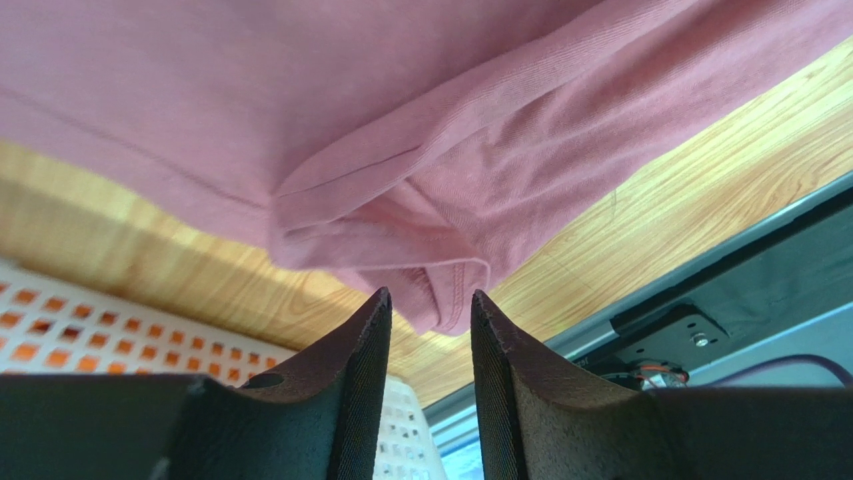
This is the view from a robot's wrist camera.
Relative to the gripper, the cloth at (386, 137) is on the left.
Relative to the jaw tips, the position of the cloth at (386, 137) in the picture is higher.
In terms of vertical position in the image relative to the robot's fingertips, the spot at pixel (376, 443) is further down.
